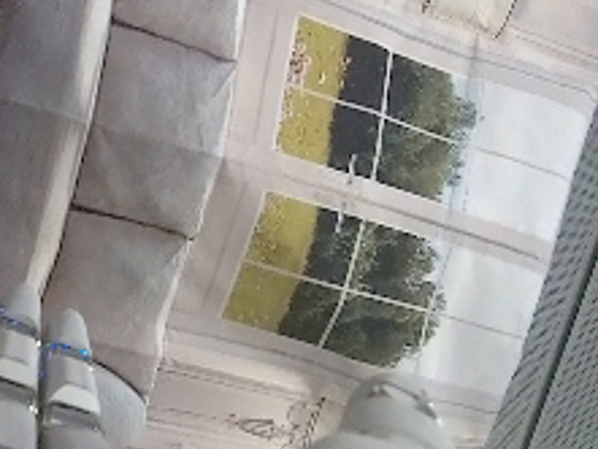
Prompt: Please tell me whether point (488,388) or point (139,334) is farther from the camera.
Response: point (488,388)

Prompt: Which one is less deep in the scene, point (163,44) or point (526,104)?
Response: point (163,44)

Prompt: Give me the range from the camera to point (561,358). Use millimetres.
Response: 1630

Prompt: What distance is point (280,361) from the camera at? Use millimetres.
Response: 762

